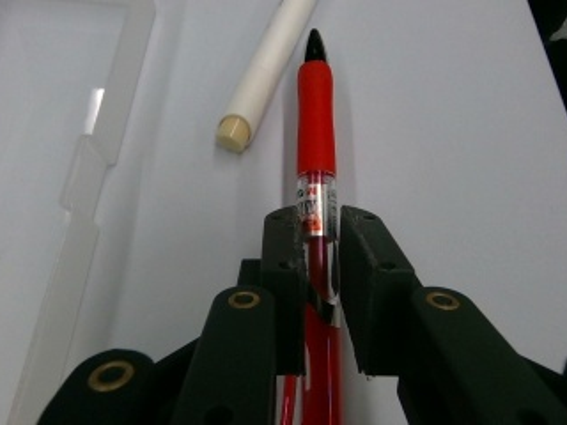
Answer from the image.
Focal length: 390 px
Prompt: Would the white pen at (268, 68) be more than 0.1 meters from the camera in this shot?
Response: Yes.

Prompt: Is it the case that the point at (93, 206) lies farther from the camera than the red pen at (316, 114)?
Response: Yes.

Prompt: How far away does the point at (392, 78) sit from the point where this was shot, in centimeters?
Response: Roughly 14.6 centimeters.

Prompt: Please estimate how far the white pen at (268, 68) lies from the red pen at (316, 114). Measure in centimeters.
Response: Roughly 4.0 centimeters.

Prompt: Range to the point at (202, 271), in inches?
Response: Roughly 4.8 inches.

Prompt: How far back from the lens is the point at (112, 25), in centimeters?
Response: Roughly 15.2 centimeters.

